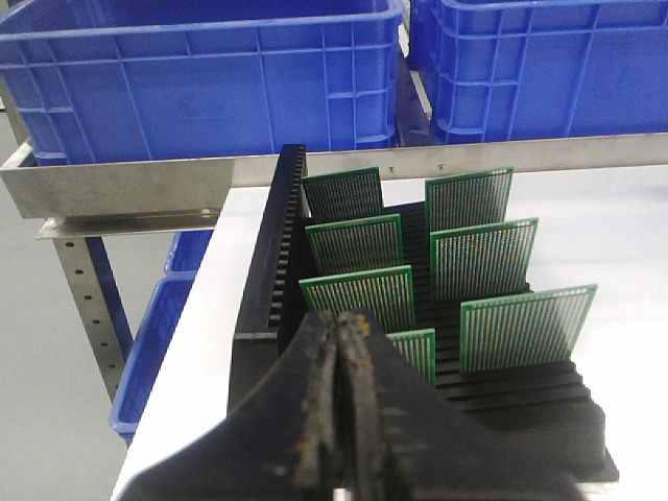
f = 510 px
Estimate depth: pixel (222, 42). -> roughly 503 millimeters
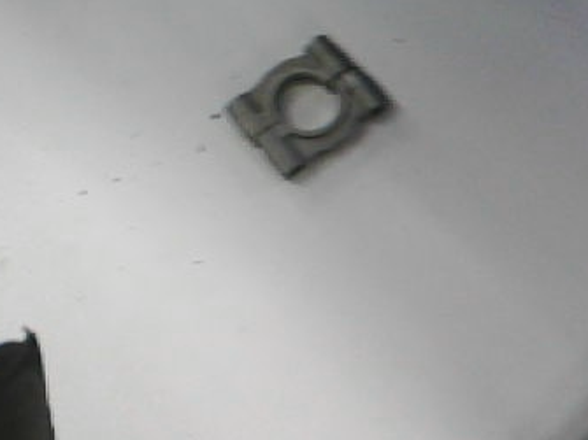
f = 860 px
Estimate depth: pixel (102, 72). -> roughly 359 millimeters
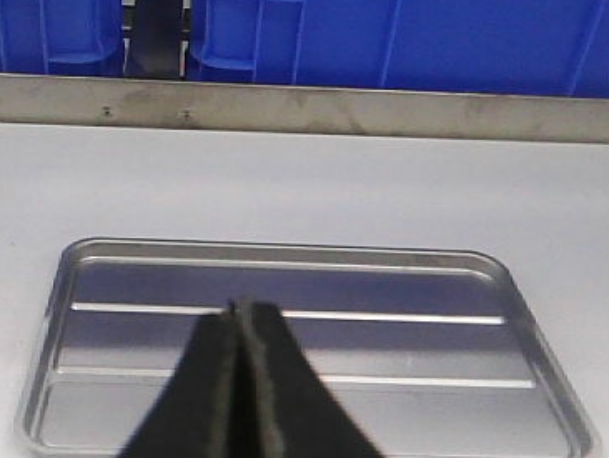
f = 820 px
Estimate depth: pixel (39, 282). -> roughly 417 millimeters
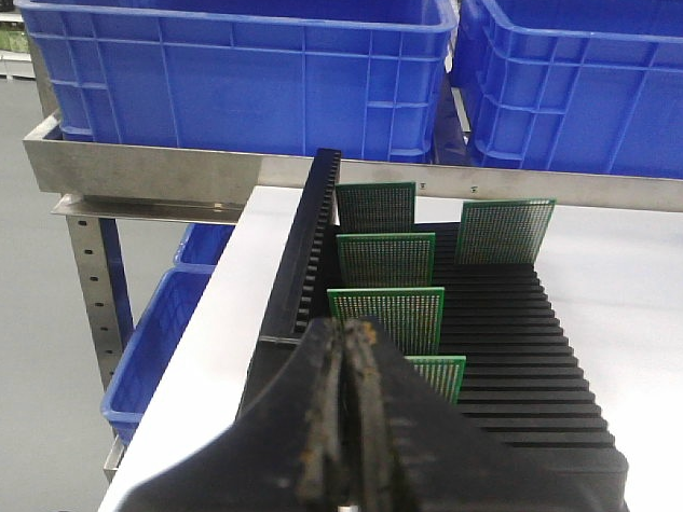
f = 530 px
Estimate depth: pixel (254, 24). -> roughly 490 millimeters
